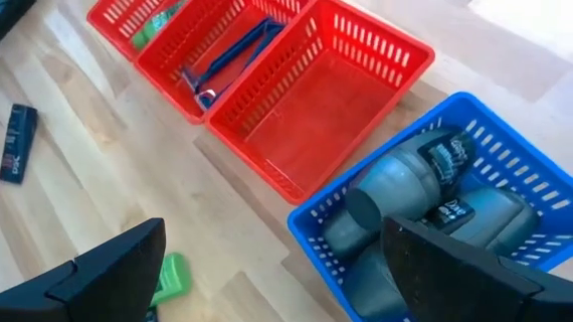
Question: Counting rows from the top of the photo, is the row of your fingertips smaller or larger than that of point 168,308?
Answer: Smaller.

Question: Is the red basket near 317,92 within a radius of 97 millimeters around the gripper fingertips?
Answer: No.

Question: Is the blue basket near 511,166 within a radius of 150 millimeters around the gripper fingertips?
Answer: No.

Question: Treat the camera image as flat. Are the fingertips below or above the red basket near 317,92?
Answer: Below.

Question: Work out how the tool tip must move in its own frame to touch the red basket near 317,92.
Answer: 55 millimeters to the right, 24 millimeters up, 230 millimeters forward.

